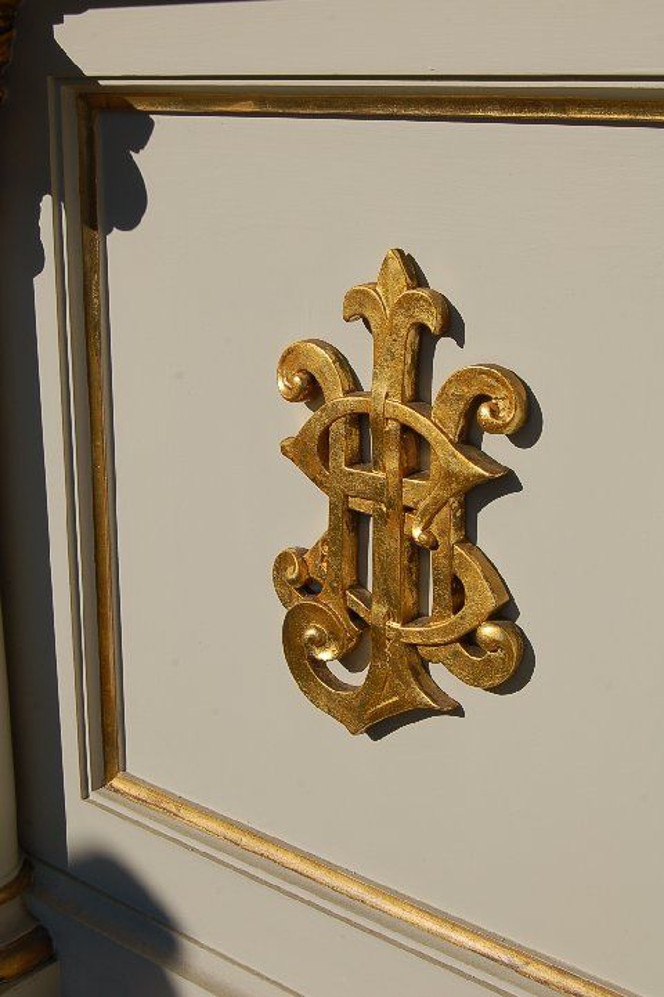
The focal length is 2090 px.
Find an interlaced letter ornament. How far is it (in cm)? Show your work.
Pixel: (394, 515)
Edge pixels: (394, 249), (394, 714)
Apparent size = 714 - 249 = 465 px
Real size ≈ 25.0 cm
Distance from the camera = focal length × real size / apparent size = 2090 × 25.0 / 465 = 112.4 cm
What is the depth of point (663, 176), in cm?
99.9
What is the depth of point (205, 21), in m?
1.13
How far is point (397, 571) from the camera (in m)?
1.13
